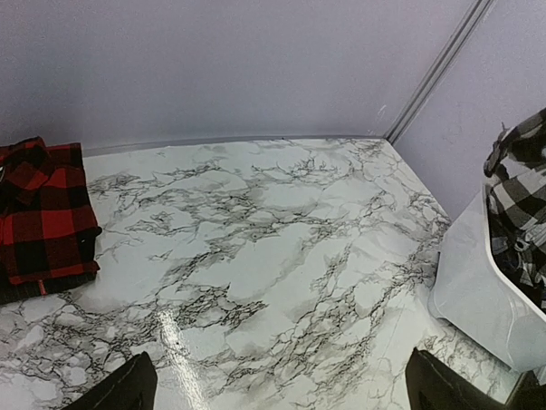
### What depth does the camera see the spot at 398,22 at, in inches? Reply in plain English.
It's 21.0 inches away.

### What depth does the camera see the spot at 206,245 at, in inches? Reply in plain English.
Its depth is about 16.5 inches.

### the depth at the spot at 222,122, in inches? Reply in plain English.
About 22.4 inches from the camera.

### Estimate the camera's range to the spot at 340,359. (in inches) Reply in plain English.
Roughly 14.4 inches from the viewpoint.

### Find the distance between the spot at 206,245 and the spot at 340,359. (in inches) Reply in plain English.
My estimate is 9.5 inches.

### Please report the distance between the lens and the spot at 28,87. (in inches) Reply in plain English.
12.9 inches from the camera.

